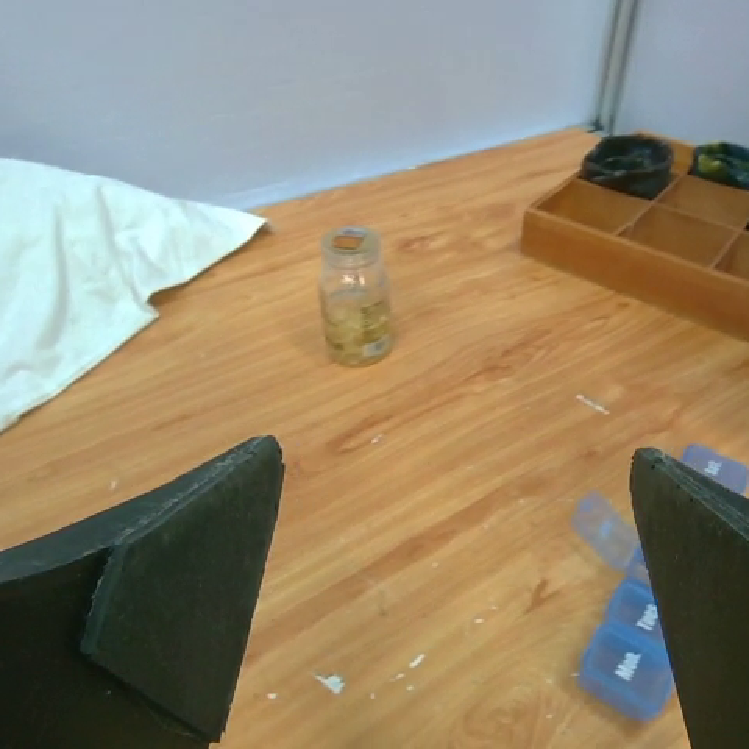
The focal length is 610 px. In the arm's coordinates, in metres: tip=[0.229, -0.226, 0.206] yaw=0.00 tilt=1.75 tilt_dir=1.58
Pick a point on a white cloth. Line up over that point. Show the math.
White cloth: at (41, 297)
Going straight down, the gripper lands: below the image
Gap right in the image ≈ -0.317 m
Gap up in the image ≈ 0.280 m
Image right, in the arm's axes = (cos(yaw), sin(yaw)) = (cos(0.00), sin(0.00)) = (1.000, 0.000)
Image up, in the arm's axes = (-sin(yaw), cos(yaw)) = (0.000, 1.000)
Move = gap right × image right + gap up × image up = -0.317 × (1.000, 0.000) + 0.280 × (0.000, 1.000) = (-0.317, 0.280) m
New position = tip + move = (0.229, -0.226) + (-0.317, 0.280) = (-0.088, 0.054) m
Length of the move = √((-0.317)² + 0.280²) = 0.423 m
Lined up before moving (within 0.02 m)? 0.423 ≥ 0.02, so no
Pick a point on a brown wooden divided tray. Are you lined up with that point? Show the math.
Brown wooden divided tray: at (727, 289)
Going straight down, the gripper lands: below the image
Gap right in the image ≈ 0.215 m
Gap up in the image ≈ 0.325 m
Image right, in the arm's axes = (cos(yaw), sin(yaw)) = (cos(0.00), sin(0.00)) = (1.000, 0.000)
Image up, in the arm's axes = (-sin(yaw), cos(yaw)) = (0.000, 1.000)
Move = gap right × image right + gap up × image up = 0.215 × (1.000, 0.000) + 0.325 × (0.000, 1.000) = (0.215, 0.325) m
New position = tip + move = (0.229, -0.226) + (0.215, 0.325) = (0.444, 0.099) m
Length of the move = √(0.215² + 0.325²) = 0.390 m
Lined up (within 0.02 m)? 0.390 ≥ 0.02, so no
